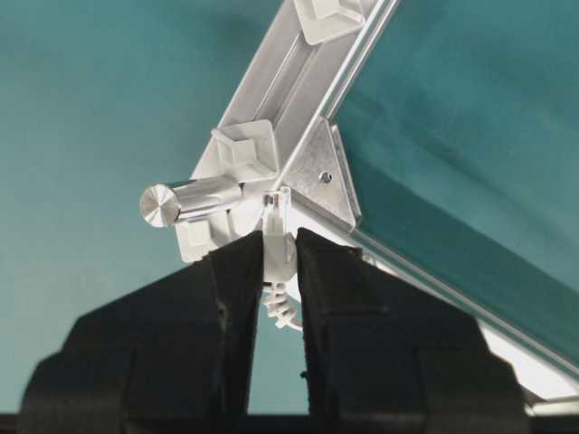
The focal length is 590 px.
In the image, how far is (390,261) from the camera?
0.646ft

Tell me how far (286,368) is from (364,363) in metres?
0.171

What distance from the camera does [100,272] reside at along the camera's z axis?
26.1 cm

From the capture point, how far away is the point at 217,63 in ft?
0.781

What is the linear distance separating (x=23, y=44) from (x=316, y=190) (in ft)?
0.514

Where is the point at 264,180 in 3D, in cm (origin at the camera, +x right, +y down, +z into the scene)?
(-0.7, -1.5, 20.0)

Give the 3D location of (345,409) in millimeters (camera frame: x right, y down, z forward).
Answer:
(7, 22, 69)

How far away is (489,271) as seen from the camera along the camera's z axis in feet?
0.706

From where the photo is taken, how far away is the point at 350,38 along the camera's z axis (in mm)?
188

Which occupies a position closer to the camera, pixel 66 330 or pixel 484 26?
pixel 484 26

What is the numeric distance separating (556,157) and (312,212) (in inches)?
3.45

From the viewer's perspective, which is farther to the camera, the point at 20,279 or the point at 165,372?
the point at 20,279

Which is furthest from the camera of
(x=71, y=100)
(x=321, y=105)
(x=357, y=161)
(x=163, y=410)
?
(x=71, y=100)

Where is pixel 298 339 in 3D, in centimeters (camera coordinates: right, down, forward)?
(0.5, 4.7, 23.9)

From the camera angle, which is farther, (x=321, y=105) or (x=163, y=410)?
(x=321, y=105)

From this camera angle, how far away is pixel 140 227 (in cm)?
25.4

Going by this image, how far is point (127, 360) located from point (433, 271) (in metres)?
0.164

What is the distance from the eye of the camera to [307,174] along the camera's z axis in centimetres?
20.1

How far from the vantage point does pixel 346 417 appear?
68 mm

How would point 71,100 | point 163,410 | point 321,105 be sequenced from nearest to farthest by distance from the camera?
point 163,410
point 321,105
point 71,100

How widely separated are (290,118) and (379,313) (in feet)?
0.390

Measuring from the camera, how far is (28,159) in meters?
0.266

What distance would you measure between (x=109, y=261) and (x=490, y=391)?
21.5cm
